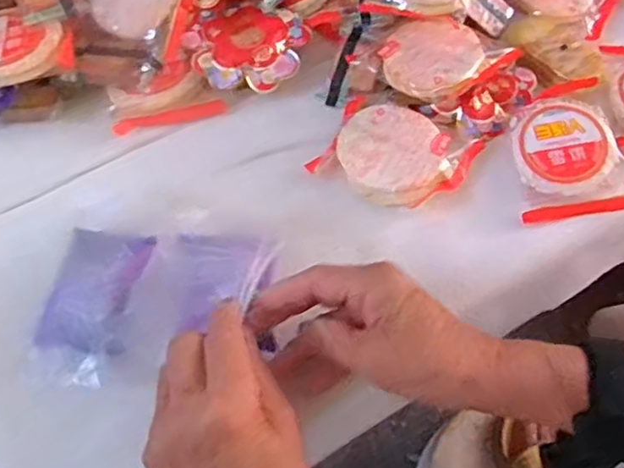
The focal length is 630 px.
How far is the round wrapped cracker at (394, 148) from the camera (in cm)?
47.8
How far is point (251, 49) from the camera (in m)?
0.51
